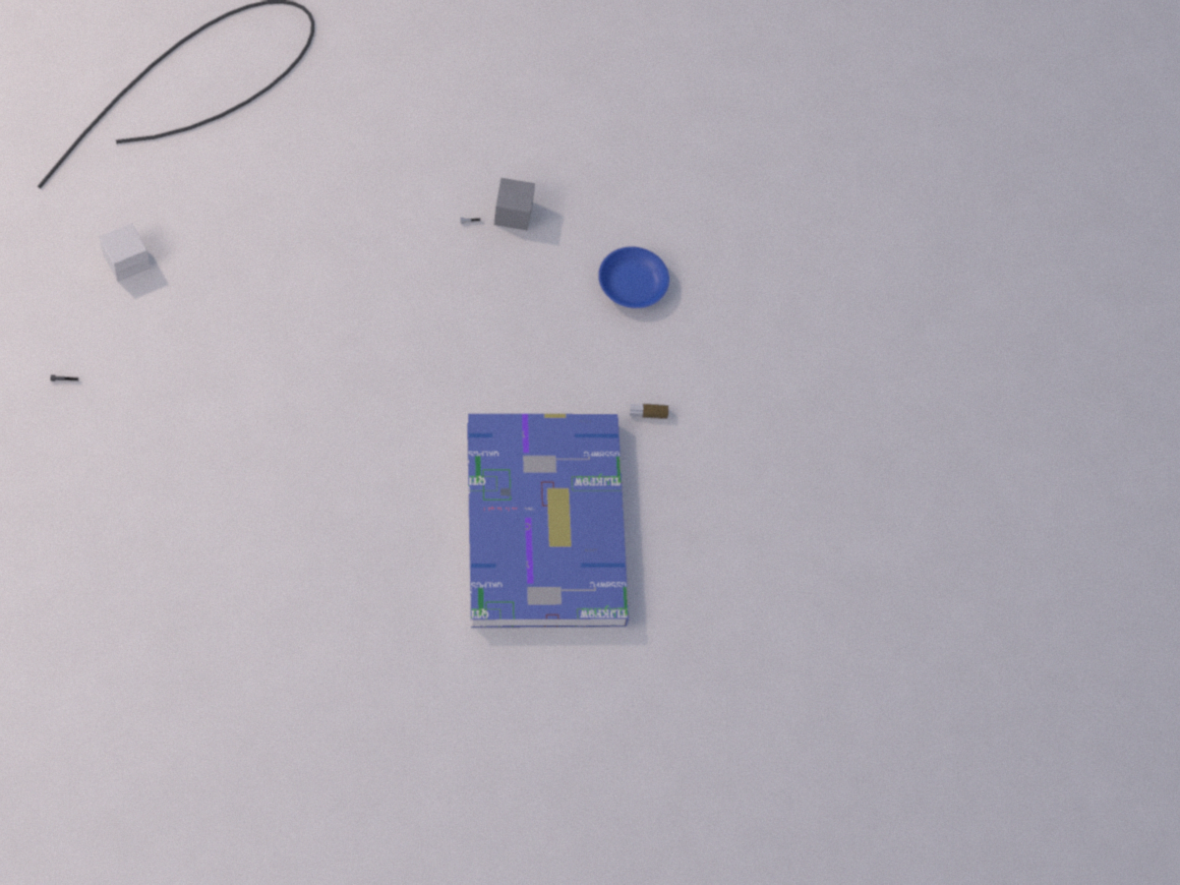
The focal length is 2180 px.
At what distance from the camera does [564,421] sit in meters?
2.446

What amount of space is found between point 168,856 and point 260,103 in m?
0.928

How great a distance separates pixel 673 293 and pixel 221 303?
52.5cm

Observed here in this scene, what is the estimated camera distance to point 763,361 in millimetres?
2532

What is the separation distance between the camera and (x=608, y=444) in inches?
95.96

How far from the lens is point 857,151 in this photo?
8.777 feet

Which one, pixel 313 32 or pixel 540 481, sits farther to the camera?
pixel 313 32

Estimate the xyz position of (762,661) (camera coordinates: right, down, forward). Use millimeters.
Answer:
(188, 238, 2366)

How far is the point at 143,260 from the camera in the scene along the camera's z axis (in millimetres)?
2488

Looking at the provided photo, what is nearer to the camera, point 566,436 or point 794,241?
point 566,436

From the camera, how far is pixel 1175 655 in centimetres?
241.4

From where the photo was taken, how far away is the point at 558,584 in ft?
7.733

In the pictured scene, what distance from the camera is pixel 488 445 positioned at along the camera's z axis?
2.423m

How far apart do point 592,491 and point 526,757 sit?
310 millimetres

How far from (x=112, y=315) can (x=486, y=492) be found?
0.481 m

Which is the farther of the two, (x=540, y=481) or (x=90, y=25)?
(x=90, y=25)

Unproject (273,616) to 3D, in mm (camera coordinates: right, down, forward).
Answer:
(-340, 186, 2337)
